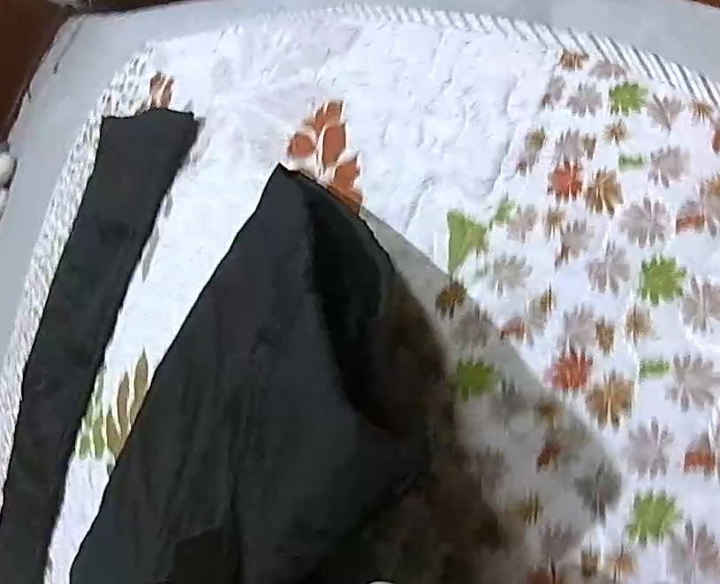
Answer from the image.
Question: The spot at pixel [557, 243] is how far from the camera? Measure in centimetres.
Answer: ~15.6 centimetres

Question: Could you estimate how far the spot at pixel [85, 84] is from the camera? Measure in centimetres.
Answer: ~81.2 centimetres

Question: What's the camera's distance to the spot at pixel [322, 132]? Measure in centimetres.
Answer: ~26.1 centimetres

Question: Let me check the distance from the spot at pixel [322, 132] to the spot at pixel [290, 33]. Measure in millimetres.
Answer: ~111 millimetres

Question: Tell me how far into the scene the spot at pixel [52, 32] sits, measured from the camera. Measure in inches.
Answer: ~55.4 inches

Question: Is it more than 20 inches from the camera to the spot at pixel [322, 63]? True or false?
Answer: false

